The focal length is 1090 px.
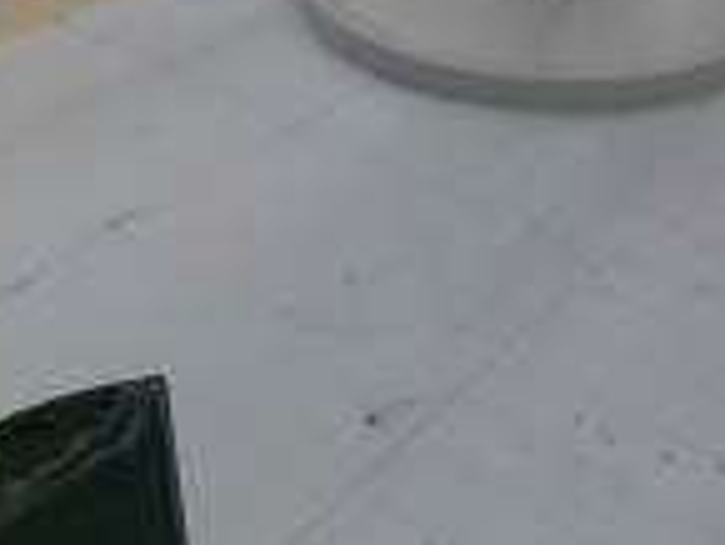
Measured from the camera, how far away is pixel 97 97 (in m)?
0.421

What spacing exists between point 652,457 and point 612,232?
3.78 inches

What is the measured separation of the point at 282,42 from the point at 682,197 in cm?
17.8

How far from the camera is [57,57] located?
448mm

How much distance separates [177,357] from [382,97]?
0.487 ft

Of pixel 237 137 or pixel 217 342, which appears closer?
pixel 217 342

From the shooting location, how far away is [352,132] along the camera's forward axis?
39.3cm

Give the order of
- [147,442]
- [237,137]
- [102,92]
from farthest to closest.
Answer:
[102,92], [237,137], [147,442]

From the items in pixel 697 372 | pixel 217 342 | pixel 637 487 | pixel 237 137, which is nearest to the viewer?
pixel 637 487

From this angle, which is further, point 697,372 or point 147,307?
point 147,307

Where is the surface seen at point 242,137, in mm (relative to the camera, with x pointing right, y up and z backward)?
(-38, 45, -393)

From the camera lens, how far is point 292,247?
0.341 meters

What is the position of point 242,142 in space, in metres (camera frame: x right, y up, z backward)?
(-0.038, 0.043, -0.391)

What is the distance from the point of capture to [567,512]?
0.250 meters

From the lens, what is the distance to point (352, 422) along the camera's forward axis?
28.0 centimetres

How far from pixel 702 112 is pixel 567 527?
204 millimetres

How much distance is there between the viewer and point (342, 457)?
27.1cm

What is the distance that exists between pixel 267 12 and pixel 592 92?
14.7 centimetres

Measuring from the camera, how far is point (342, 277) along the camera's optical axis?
32.7 cm

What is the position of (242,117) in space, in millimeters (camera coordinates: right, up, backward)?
(-39, 54, -405)

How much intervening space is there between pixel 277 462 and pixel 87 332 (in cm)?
7.5

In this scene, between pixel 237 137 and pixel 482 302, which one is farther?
pixel 237 137

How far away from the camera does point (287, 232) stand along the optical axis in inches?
13.67
